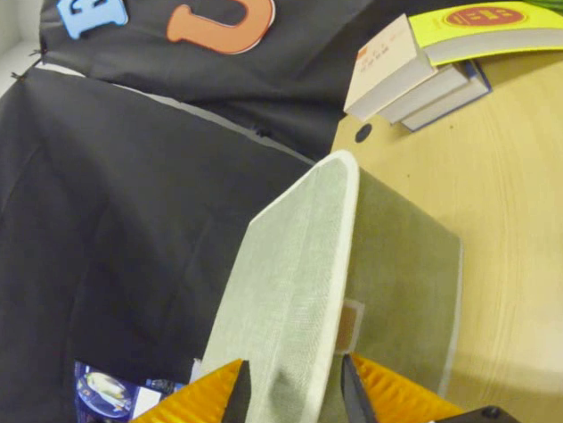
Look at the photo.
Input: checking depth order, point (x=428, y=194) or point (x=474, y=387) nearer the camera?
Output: point (x=474, y=387)
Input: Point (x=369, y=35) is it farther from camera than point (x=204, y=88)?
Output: no
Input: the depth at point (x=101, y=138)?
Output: about 82.4 cm
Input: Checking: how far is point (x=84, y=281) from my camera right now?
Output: about 82.6 cm
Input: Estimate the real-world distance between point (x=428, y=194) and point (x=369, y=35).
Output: about 49.7 cm
